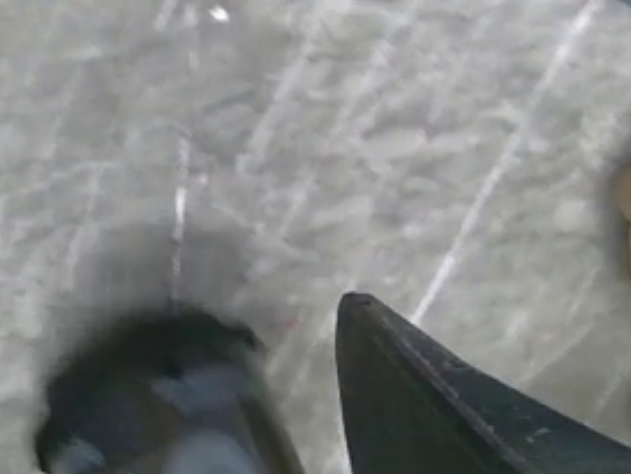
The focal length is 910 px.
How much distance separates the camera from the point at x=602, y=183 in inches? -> about 16 inches
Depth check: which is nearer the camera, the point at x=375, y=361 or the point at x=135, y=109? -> the point at x=375, y=361
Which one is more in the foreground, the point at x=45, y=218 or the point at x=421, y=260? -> the point at x=45, y=218
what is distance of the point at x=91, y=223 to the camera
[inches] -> about 13 inches
